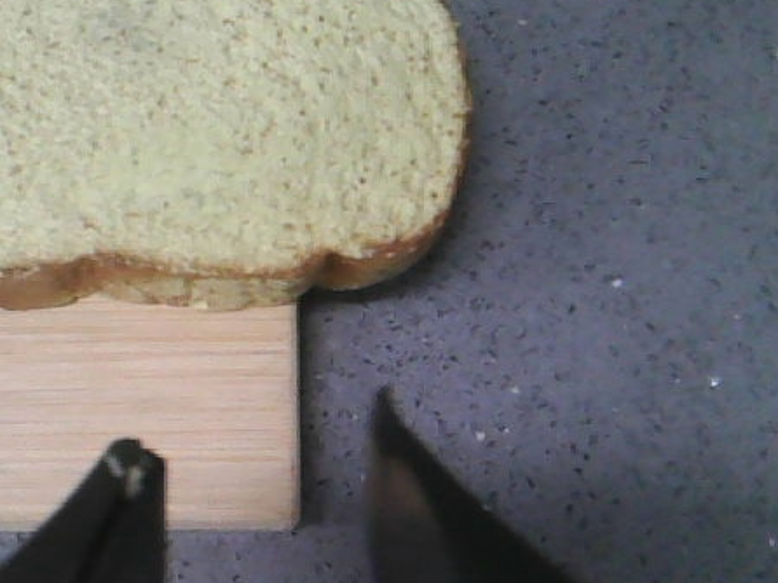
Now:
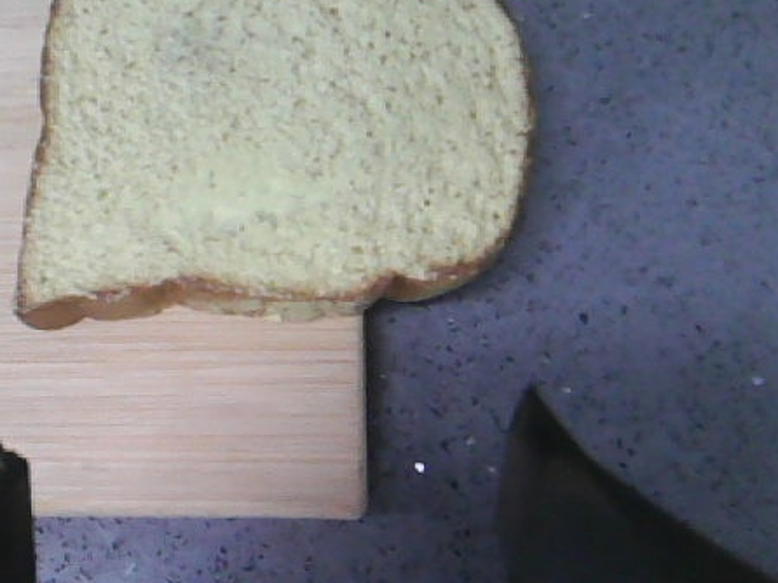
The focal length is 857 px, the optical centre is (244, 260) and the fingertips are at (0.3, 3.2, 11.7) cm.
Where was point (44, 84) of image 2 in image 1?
out of view
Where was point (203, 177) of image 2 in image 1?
[125, 154]
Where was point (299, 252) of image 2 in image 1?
[226, 229]
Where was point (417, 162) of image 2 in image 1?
[351, 141]
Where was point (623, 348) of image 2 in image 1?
[572, 347]
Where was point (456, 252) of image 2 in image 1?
[393, 230]
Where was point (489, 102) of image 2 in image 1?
[425, 84]
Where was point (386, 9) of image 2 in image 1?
out of view
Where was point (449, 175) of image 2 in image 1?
[385, 154]
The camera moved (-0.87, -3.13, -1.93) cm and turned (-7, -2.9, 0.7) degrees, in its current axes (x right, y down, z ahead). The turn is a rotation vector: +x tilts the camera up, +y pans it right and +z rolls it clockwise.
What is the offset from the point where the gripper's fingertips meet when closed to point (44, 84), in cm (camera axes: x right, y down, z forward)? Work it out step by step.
Match in image 1: out of view, so can't triangulate
Estimated depth: about 25.9 cm
Right of the camera = (x - centre x) * depth / focal length = (44 - 244) * 25.9 / 857 = -6.0 cm
Down from the camera = (y - centre y) * depth / focal length = (84 - 260) * 25.9 / 857 = -5.3 cm
Offset = (right, down, depth) - fingertips = (-6.0, -5.3, 25.9) - (0.3, 3.2, 11.7) = (-6.3, -8.5, 14.2) cm
Between the fingers? no
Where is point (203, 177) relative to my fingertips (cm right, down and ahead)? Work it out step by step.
Match in image 1: (125, 154)
Lens distortion: small
Corrected for the turn = (125, 154) rotated by (7, 2.9, -0.7) degrees = (165, 48)
Disparity in y = 48 - 177 = -129 px
Pixels from centre = 48 - 260 = -212 px
Depth = (focal length * move down - pixels from centre * move ahead) / disparity = (857 * (-3.13) - (-212) * (-1.93)) / (-129) = (-2682.41 - 409.16) / (-129) = -3091.57 / (-129) = 24.0 cm
Right of the camera = (x - centre x) * depth / focal length = (203 - 244) * 24.0 / 857 = -1.1 cm
Down from the camera = (y - centre y) * depth / focal length = (177 - 260) * 24.0 / 857 = -2.3 cm
Offset = (right, down, depth) - fingertips = (-1.1, -2.3, 24.0) - (0.3, 3.2, 11.7) = (-1.4, -5.5, 12.3) cm
Between the fingers? no
